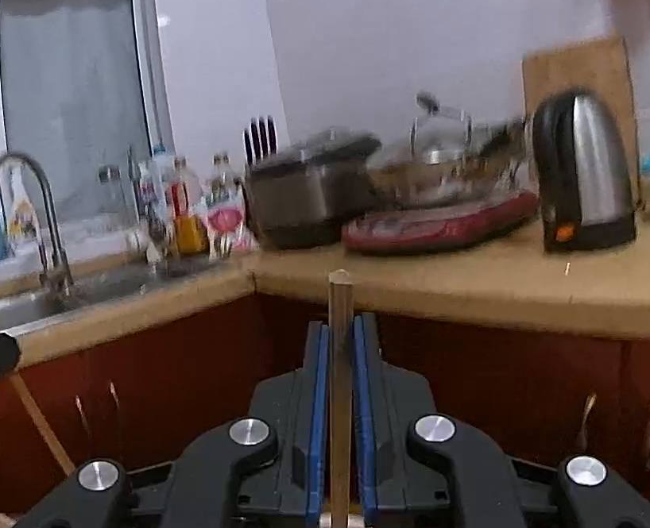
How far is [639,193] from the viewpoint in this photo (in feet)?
2.598

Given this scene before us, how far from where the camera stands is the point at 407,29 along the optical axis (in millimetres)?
1194

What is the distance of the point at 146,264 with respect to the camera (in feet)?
4.218

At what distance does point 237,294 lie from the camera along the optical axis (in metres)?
0.950

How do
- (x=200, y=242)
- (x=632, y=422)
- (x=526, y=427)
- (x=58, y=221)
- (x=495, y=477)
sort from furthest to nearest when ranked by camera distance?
(x=58, y=221), (x=200, y=242), (x=526, y=427), (x=632, y=422), (x=495, y=477)

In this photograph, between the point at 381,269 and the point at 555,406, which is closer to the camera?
the point at 555,406

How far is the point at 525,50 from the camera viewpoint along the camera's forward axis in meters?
0.960

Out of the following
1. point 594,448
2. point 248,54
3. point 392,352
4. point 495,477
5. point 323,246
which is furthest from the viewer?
point 248,54

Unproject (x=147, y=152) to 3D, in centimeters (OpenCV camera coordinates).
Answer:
(-60.5, -36.9, 154.4)

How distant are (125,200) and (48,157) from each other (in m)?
0.318

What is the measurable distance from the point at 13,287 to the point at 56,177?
416 mm

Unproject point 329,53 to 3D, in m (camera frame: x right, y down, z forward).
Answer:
(0.011, -0.662, 1.438)

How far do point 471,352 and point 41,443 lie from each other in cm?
71.5

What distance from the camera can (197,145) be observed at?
1.486 meters

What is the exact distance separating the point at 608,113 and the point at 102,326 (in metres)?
0.868

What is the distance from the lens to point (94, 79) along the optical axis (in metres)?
1.432

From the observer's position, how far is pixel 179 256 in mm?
1310

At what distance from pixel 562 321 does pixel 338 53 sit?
1.192 meters

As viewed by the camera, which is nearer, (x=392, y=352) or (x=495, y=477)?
(x=495, y=477)

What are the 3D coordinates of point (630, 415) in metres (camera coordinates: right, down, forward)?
(0.338, 0.179, 0.450)

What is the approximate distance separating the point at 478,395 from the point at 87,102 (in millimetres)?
1468

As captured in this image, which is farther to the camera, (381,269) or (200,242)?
(200,242)

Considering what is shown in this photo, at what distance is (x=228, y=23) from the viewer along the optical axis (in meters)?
1.526
